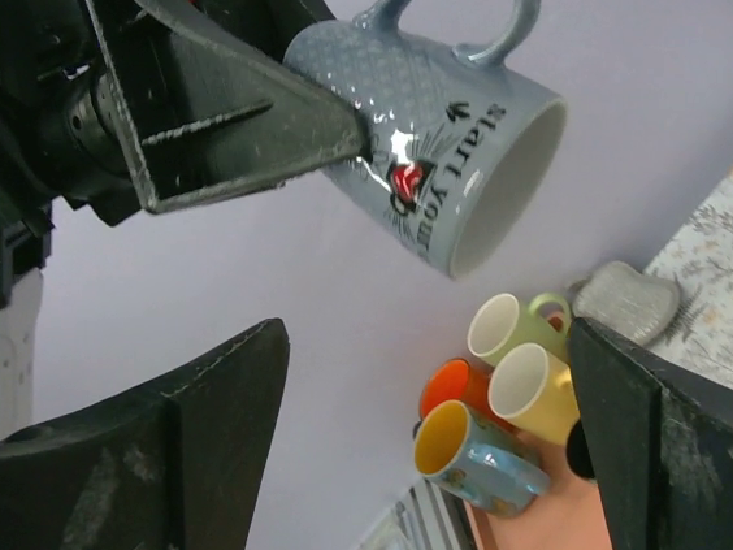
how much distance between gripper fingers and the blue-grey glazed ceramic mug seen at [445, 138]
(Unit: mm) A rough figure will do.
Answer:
55 mm.
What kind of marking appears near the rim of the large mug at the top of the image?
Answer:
Dark printed lettering, including the words "start your", appears near its rim.
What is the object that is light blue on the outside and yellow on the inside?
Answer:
It is a mug with a light blue exterior and a yellow interior.
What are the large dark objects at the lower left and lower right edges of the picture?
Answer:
The gripper's fingers
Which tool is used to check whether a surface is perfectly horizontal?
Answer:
A spirit level
